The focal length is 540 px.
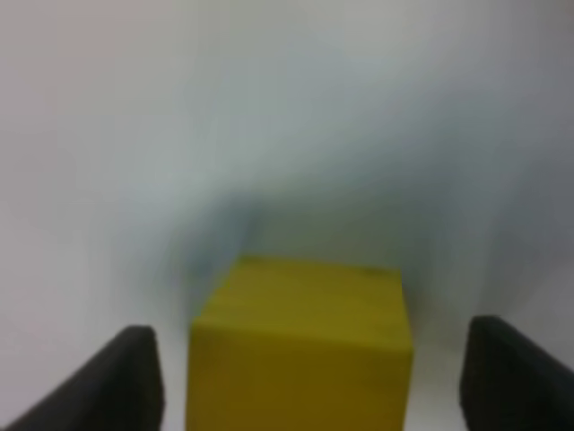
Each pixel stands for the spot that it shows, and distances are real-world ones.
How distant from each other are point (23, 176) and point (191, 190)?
1.51 inches

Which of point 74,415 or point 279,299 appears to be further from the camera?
point 279,299

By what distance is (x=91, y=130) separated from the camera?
0.122 meters

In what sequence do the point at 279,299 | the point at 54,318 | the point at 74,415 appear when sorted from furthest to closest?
the point at 54,318 > the point at 279,299 > the point at 74,415

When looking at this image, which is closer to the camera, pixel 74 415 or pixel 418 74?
pixel 74 415

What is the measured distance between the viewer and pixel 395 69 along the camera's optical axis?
0.373 ft

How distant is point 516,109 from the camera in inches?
4.47

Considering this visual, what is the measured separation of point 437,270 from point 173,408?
0.074 m

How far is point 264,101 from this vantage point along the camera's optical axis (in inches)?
4.63

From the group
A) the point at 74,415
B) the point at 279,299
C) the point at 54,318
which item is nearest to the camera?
the point at 74,415

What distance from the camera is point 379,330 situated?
0.332 ft

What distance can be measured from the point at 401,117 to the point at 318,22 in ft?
0.085

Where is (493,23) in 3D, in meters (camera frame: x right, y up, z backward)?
(0.041, 0.039, -0.111)

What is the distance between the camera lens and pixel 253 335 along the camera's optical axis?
0.322ft

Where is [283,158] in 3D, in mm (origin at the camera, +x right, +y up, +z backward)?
(-1, 13, -120)

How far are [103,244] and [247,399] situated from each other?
52 millimetres

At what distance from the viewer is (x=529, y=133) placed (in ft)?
0.376

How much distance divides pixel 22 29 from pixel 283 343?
0.087 meters

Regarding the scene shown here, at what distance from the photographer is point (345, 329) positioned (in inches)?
3.95

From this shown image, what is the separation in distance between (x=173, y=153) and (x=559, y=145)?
0.082m

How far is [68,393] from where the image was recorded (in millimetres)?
89

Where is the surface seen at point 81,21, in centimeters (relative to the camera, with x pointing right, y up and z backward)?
(-4.4, 4.1, -11.7)
